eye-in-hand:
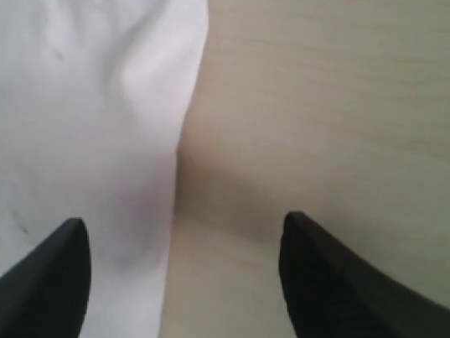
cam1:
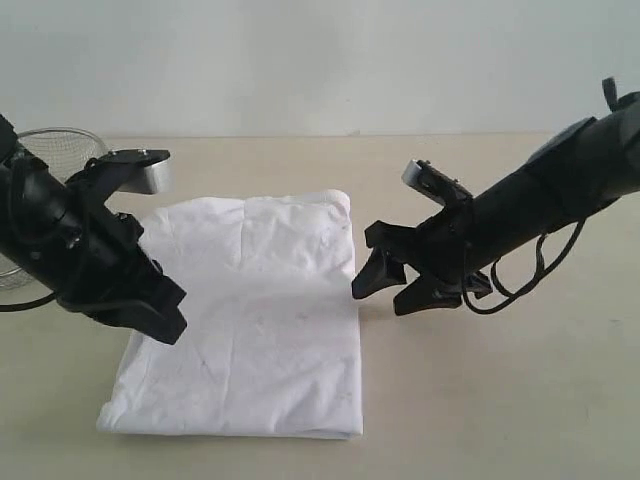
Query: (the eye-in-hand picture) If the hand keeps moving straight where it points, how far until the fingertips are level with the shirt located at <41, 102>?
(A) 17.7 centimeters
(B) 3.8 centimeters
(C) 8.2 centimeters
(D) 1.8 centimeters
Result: (C)
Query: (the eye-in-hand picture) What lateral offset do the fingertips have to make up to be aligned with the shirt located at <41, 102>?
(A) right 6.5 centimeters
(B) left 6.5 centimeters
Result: (B)
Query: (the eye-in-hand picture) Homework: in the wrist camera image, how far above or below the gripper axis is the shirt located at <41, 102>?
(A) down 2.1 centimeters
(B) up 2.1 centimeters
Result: (B)
